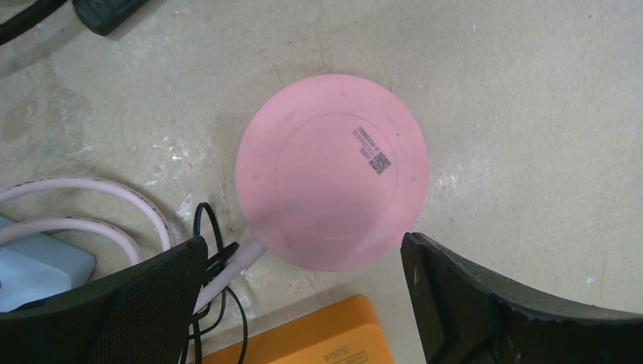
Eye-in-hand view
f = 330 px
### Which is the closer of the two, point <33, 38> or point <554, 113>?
The closer one is point <33, 38>.

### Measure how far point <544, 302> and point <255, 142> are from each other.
That's roughly 12.7 cm.

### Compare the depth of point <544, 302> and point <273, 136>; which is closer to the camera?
That's point <544, 302>.

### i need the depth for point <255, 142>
The depth is 15.6 cm.

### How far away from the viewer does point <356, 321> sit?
Somewhere near 19.3 cm.

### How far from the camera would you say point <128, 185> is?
I'd estimate 18.5 cm.

